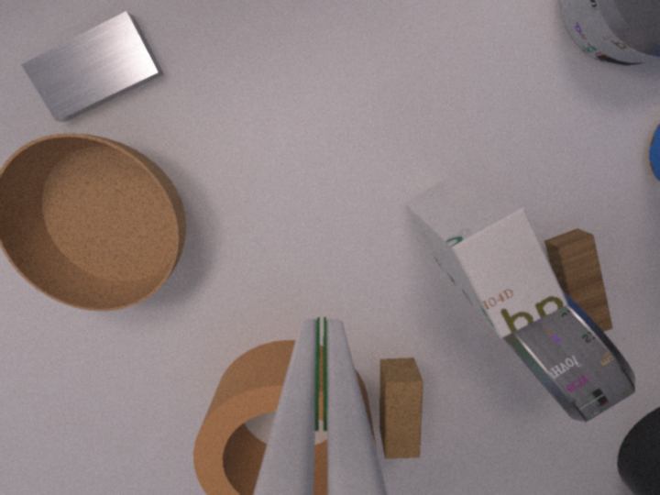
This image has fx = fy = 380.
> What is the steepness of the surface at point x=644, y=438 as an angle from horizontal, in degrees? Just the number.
90
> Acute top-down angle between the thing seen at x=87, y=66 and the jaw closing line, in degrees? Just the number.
24
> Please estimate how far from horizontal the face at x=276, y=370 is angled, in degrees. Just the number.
90
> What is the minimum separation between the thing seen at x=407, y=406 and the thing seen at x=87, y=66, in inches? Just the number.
8.6
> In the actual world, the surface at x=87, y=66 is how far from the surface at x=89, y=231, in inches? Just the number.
3.6
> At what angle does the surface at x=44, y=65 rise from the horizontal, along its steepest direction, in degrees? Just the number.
0
